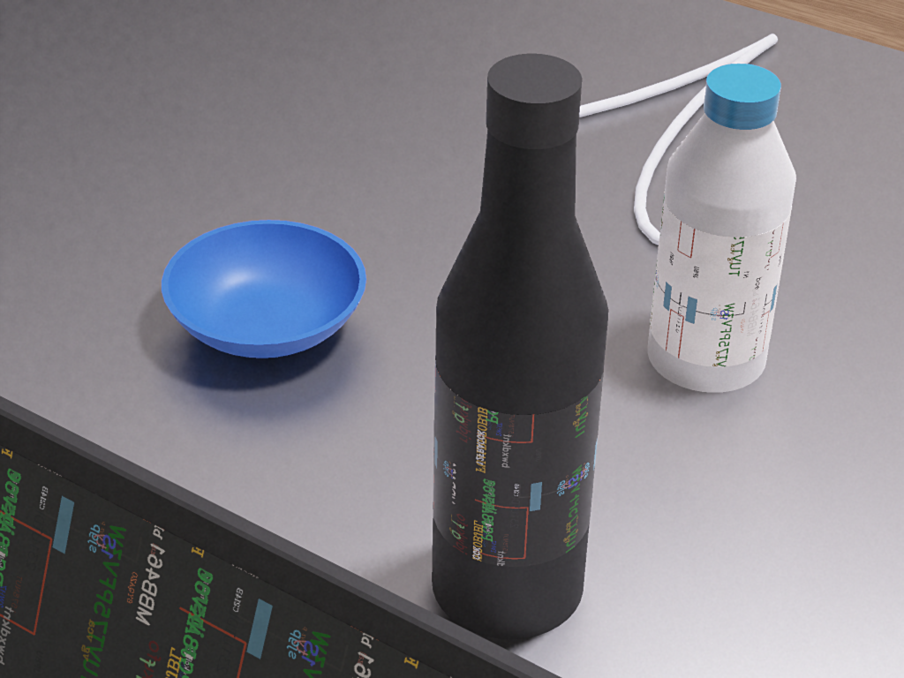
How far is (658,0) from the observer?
1099 mm

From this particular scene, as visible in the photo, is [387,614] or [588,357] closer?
[387,614]

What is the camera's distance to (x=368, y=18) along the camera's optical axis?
107.6cm

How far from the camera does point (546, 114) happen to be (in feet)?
1.91

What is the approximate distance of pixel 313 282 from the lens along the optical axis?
2.860 feet

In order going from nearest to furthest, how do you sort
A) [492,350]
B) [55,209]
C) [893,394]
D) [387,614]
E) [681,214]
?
[387,614]
[492,350]
[681,214]
[893,394]
[55,209]

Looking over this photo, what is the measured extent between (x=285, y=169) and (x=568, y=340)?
1.187 feet

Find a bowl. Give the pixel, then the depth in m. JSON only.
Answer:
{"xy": [264, 287], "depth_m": 0.874}

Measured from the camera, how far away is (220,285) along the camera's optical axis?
869mm

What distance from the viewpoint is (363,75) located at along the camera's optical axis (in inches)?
40.49

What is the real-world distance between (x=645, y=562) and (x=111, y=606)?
0.31m

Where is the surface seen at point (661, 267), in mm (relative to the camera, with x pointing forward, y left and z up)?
(808, -91, 31)

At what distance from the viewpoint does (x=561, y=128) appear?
588mm

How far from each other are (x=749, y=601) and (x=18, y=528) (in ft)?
1.10

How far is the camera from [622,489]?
779 mm

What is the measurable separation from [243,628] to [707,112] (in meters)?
0.38

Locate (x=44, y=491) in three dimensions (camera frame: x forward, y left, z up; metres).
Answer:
(0.486, 0.106, -0.040)

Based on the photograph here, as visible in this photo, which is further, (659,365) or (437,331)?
(659,365)
